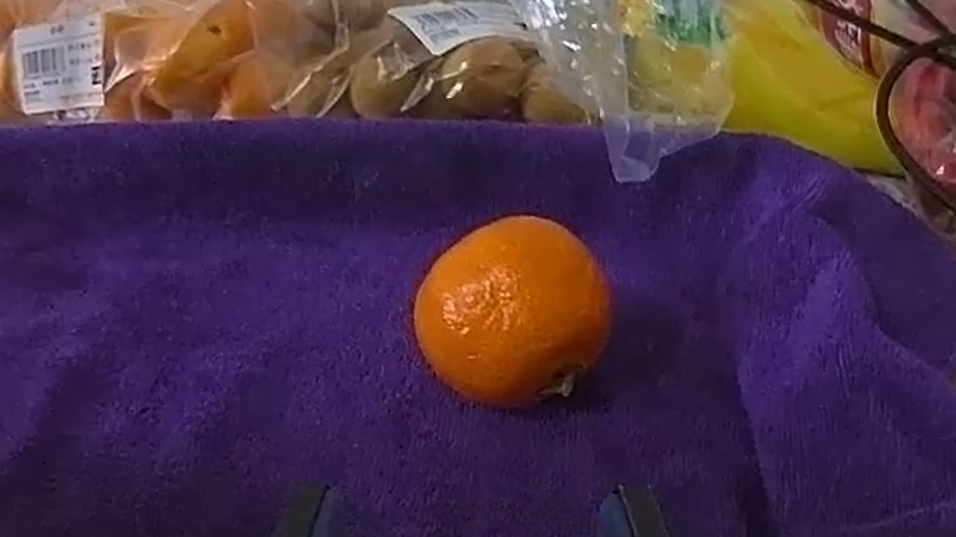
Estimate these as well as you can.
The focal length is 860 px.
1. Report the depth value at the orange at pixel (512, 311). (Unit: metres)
0.18
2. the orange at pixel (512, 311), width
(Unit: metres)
0.04
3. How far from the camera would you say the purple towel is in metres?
0.21
